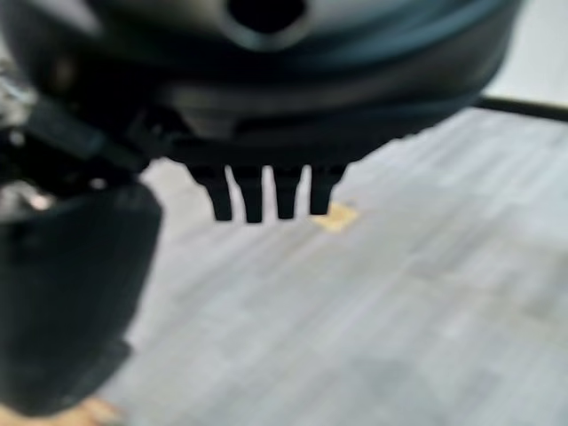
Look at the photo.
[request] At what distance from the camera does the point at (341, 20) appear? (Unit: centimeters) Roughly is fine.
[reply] 4cm
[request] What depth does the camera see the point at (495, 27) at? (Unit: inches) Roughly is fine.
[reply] 2in
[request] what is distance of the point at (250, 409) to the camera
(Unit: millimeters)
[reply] 553mm
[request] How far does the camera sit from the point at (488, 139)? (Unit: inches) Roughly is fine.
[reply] 36in
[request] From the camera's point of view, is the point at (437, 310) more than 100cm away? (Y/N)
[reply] N
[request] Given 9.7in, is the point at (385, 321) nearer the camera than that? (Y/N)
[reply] N
